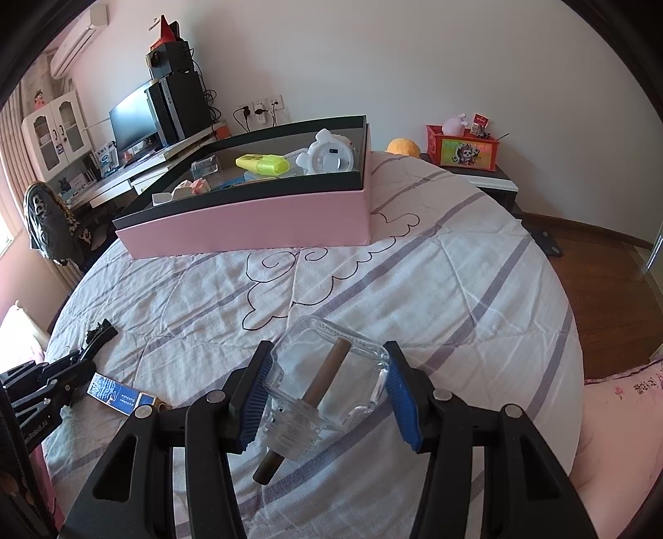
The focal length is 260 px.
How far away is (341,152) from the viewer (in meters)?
0.196

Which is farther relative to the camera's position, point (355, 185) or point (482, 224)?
point (482, 224)

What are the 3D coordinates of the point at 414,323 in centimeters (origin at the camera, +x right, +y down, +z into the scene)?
(4.8, 2.2, 13.5)

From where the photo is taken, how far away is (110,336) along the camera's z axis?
0.161 metres

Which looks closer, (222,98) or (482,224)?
(482,224)

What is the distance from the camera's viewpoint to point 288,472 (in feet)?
0.295

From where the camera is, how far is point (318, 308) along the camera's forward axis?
155 millimetres

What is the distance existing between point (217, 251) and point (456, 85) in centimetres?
136.3

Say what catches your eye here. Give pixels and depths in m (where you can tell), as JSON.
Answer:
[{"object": "bed", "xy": [266, 276], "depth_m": 0.184}, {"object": "red box", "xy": [461, 146], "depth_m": 0.918}, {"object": "white round gadget", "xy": [330, 156], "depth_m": 0.200}, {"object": "clear glass bottle", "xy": [331, 381]}, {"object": "yellow highlighter", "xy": [262, 163], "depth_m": 0.225}]

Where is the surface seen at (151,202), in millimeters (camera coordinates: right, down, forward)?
(-236, -110, 272)

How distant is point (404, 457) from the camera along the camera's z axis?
87 millimetres

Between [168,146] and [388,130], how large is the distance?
3.761 ft

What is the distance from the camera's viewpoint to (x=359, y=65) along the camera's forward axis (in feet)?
2.912

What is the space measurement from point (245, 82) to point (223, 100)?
17.7cm

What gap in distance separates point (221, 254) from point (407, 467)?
0.212 meters

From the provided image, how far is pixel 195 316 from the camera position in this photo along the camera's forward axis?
168mm

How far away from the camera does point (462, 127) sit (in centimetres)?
88.6

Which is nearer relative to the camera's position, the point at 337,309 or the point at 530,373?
the point at 530,373
